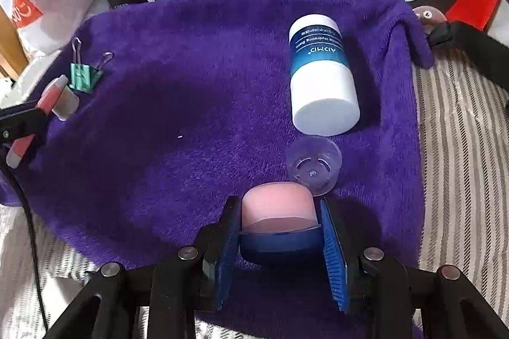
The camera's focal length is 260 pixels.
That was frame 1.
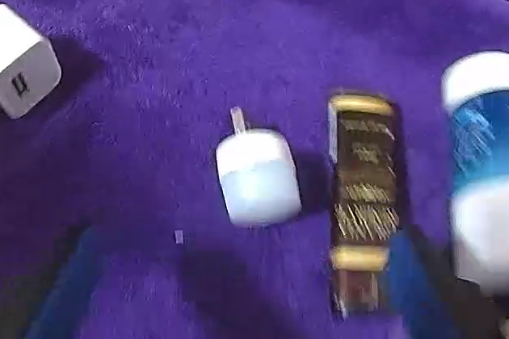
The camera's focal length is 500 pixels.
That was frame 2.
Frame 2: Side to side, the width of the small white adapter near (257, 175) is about 2.3cm.
